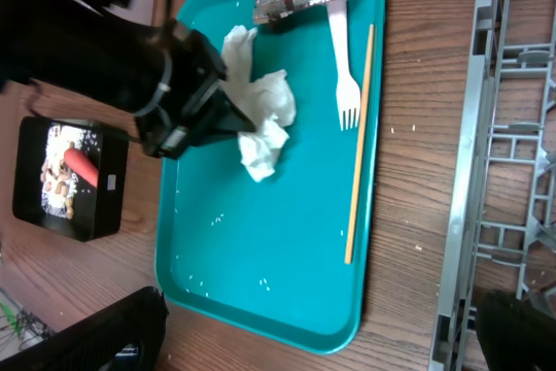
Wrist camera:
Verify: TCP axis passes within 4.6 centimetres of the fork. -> yes
